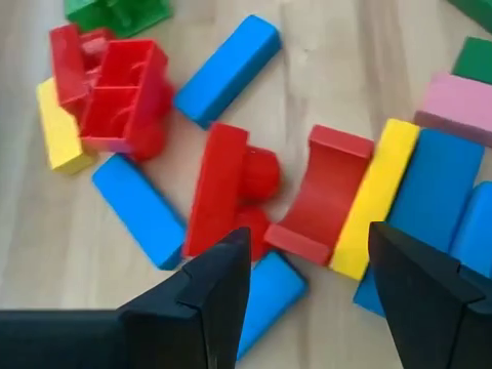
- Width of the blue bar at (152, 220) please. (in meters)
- 0.025 m wide.
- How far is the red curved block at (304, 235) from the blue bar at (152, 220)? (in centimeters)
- ~8.5 cm
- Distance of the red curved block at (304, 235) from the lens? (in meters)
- The camera is 0.148 m from the red curved block at (304, 235).
